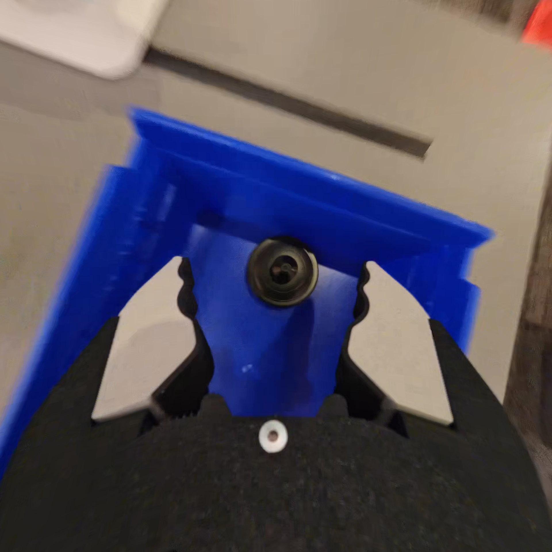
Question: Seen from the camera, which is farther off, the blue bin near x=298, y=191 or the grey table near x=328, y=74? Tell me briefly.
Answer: The grey table sits farther back.

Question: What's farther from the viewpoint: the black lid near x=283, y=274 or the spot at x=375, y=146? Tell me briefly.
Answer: I'd go with the spot at x=375, y=146.

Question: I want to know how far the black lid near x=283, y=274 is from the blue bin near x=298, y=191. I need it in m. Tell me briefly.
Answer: That's roughly 0.074m.

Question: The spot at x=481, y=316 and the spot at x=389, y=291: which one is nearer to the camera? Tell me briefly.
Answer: The spot at x=389, y=291 is nearer.

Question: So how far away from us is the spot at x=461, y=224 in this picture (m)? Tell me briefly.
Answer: Looks like 0.131m.

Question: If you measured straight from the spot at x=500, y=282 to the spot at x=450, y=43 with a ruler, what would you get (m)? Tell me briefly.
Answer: 0.268m or so.

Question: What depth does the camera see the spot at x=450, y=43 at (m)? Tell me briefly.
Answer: Roughly 0.257m from the viewpoint.

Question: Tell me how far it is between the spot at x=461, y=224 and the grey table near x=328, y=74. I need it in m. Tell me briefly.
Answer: The distance is about 0.223m.

